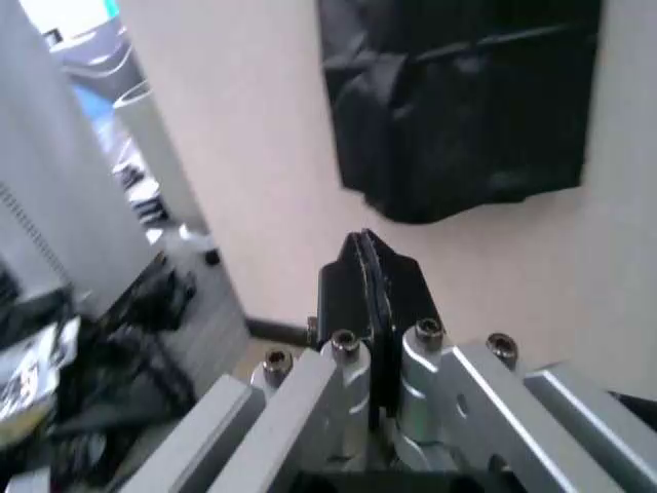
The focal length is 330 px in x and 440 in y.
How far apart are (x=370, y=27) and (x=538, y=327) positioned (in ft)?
1.410

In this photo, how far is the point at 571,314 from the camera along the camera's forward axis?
1.580 feet

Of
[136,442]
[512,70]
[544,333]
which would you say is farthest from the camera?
[136,442]

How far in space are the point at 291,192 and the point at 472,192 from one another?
33.8 centimetres

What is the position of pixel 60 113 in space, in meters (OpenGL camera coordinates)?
(-0.859, 0.327, -1.069)

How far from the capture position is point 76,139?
110.5 cm

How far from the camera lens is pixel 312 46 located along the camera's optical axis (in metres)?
0.470

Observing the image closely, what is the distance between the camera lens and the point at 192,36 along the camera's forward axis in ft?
1.825

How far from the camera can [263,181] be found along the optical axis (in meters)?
0.647

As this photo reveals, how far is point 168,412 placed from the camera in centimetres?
80.8

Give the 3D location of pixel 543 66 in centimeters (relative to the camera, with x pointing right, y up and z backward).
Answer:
(21.9, 13.6, -33.0)

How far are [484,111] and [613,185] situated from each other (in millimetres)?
174

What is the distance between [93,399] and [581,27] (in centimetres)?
102.6

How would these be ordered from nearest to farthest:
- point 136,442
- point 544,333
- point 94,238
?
point 544,333
point 136,442
point 94,238

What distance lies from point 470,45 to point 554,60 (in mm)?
83

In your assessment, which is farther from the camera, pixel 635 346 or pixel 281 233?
pixel 281 233

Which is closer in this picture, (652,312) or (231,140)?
(652,312)

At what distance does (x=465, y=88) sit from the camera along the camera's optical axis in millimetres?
347

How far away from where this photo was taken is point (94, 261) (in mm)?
1133

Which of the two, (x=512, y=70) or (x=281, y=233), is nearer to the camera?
(x=512, y=70)

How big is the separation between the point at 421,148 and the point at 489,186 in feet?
0.293

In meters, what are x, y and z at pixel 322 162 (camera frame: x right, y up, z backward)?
(-0.003, 0.107, -0.559)

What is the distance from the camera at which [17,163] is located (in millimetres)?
983
